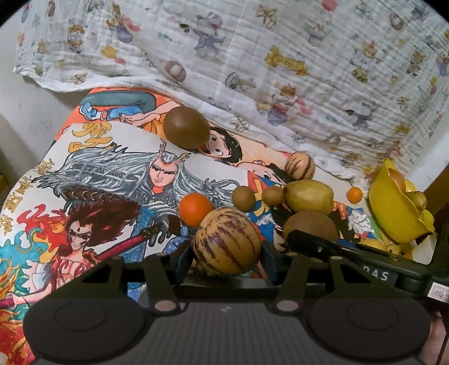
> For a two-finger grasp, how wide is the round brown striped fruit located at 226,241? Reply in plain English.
For the round brown striped fruit located at 226,241, the width is 46 mm.
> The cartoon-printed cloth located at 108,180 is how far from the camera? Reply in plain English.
The camera depth at the cartoon-printed cloth located at 108,180 is 189 mm.
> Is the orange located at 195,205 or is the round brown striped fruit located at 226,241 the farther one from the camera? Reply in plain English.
Given the orange located at 195,205 and the round brown striped fruit located at 226,241, the farther one from the lens is the orange.
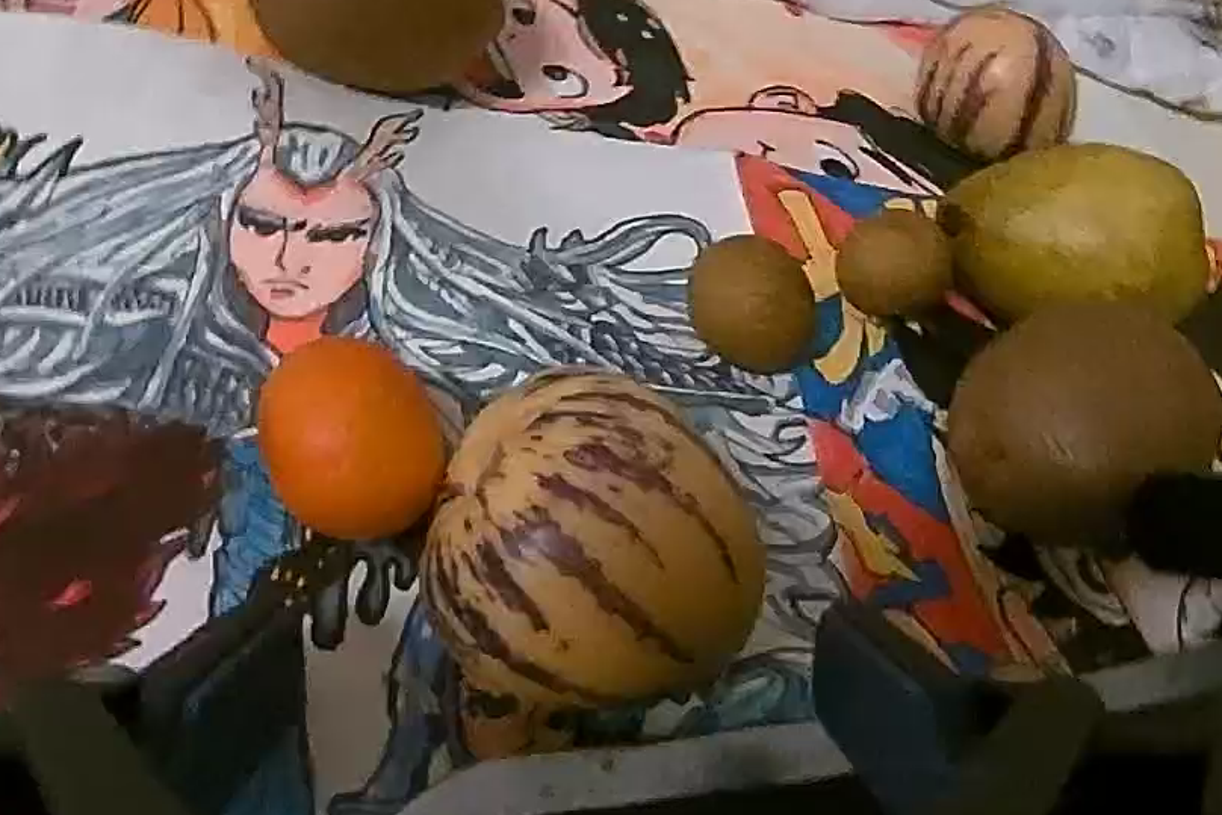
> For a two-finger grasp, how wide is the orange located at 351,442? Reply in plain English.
For the orange located at 351,442, the width is 29 mm.
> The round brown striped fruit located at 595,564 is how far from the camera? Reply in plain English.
The camera depth at the round brown striped fruit located at 595,564 is 150 mm.
